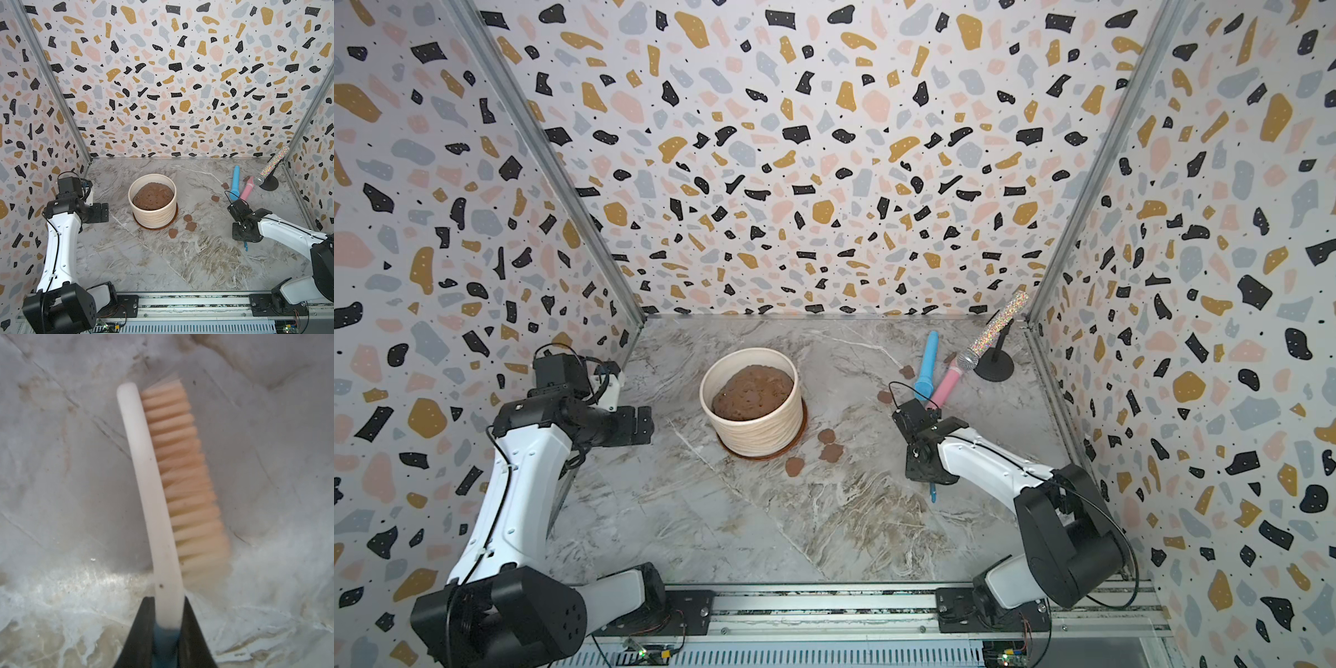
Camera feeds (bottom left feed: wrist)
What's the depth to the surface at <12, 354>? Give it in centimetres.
9.2 cm
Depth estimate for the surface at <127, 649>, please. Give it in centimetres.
6.3 cm
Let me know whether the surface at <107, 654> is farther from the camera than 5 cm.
yes
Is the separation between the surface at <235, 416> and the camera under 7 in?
yes
